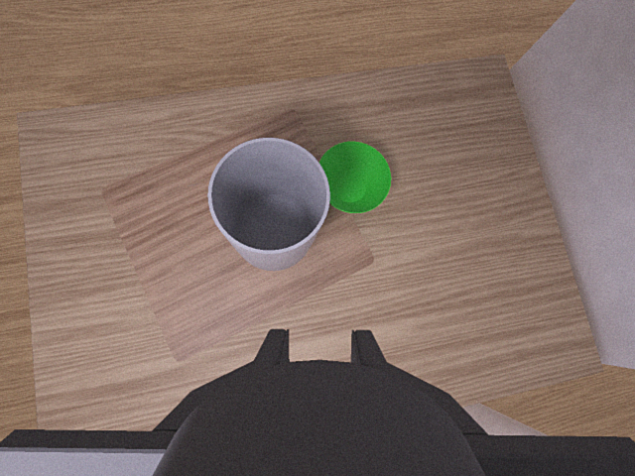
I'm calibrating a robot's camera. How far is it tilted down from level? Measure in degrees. 78°
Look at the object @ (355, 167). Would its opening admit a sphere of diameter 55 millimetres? Yep
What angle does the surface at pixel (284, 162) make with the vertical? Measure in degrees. 0°
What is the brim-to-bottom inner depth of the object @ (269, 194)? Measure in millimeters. 176 millimetres
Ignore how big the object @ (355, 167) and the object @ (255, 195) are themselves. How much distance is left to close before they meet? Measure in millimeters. 22 millimetres
